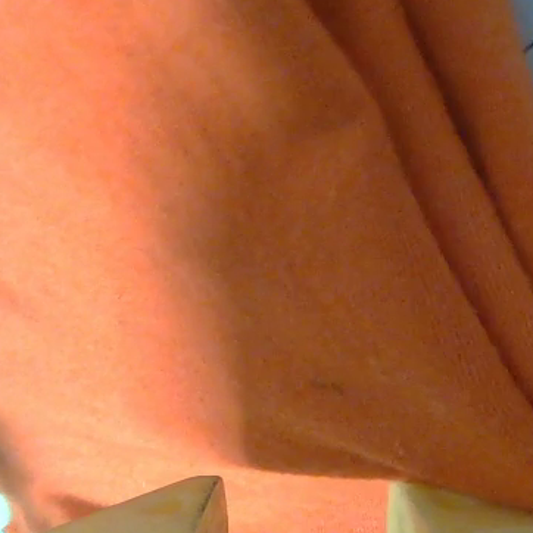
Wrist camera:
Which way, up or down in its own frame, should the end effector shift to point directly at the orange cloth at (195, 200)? up
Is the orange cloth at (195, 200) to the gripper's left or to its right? left
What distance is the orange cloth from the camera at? 9.6 centimeters
